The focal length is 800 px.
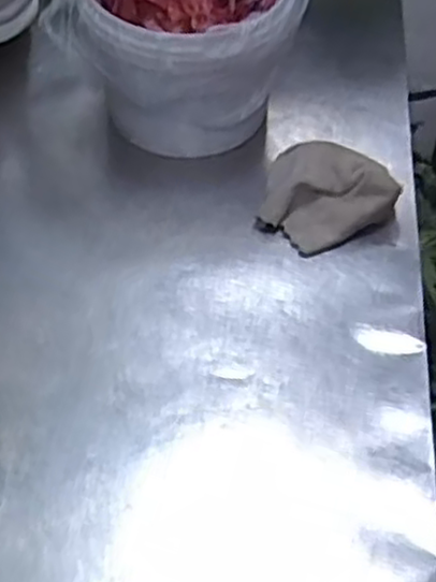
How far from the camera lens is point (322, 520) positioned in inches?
24.25

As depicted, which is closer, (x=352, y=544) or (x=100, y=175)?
(x=352, y=544)

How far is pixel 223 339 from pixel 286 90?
317 mm

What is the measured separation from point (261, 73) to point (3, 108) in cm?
30.8

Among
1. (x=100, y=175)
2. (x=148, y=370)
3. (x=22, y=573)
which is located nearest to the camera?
(x=22, y=573)

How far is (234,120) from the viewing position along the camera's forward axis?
788 millimetres

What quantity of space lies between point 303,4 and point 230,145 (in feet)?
0.509

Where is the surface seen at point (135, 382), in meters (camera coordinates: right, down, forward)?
(-0.070, 0.077, 0.675)

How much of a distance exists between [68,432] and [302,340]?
0.213 meters

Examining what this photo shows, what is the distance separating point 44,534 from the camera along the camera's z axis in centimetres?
60.9

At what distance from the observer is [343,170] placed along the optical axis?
0.775 m

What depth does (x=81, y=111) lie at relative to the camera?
2.722 ft

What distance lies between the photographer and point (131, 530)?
0.613 metres

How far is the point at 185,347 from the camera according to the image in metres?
0.691

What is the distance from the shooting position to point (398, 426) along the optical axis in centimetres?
65.4

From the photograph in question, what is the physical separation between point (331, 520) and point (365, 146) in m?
0.387

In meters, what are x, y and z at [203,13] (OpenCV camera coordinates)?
(-0.013, -0.250, 0.709)

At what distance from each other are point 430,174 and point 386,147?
15.33 inches

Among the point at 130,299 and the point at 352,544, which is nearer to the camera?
the point at 352,544

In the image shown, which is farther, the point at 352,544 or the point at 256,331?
the point at 256,331

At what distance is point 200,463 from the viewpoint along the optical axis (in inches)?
25.19

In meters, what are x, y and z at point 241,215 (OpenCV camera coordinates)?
(0.022, -0.075, 0.782)

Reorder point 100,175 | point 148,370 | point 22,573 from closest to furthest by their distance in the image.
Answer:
point 22,573, point 148,370, point 100,175
